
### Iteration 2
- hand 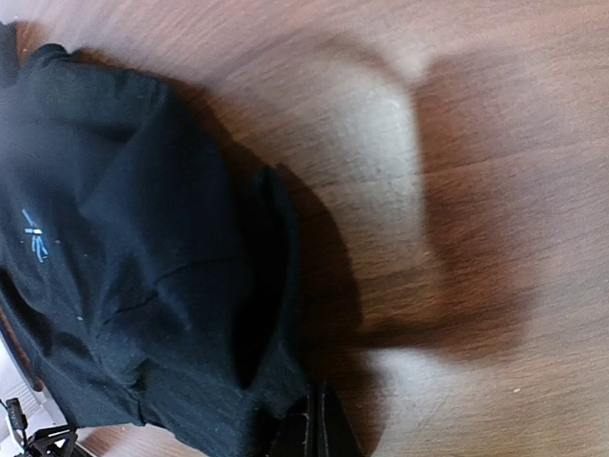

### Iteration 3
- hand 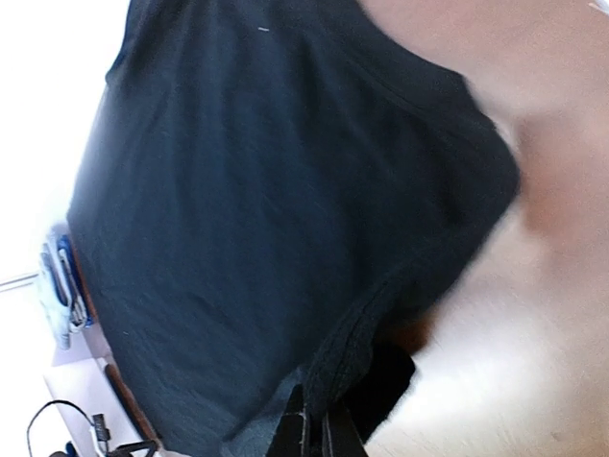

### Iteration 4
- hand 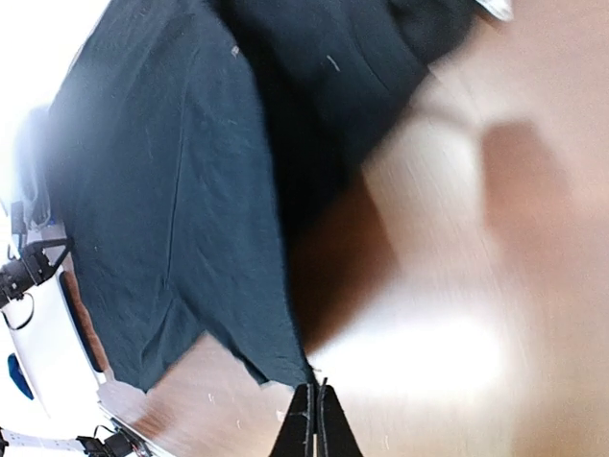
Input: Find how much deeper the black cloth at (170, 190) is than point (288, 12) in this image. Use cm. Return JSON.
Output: {"result_cm": 9.7}
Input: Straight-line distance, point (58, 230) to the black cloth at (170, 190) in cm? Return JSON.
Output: {"result_cm": 46.8}
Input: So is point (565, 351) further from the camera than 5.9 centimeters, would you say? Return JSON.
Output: {"result": true}
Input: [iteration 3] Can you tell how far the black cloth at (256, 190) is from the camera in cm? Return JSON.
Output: {"result_cm": 21.6}
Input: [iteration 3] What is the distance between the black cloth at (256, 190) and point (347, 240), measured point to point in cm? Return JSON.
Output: {"result_cm": 7.3}
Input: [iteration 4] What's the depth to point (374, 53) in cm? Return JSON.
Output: {"result_cm": 15.6}
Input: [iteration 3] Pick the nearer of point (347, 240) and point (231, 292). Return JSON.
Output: {"result": "point (347, 240)"}
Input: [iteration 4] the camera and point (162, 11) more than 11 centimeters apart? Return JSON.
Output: {"result": true}
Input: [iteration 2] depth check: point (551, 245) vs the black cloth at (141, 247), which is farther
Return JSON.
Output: {"result": "black cloth at (141, 247)"}
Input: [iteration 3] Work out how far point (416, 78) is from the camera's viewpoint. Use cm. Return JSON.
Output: {"result_cm": 14.3}
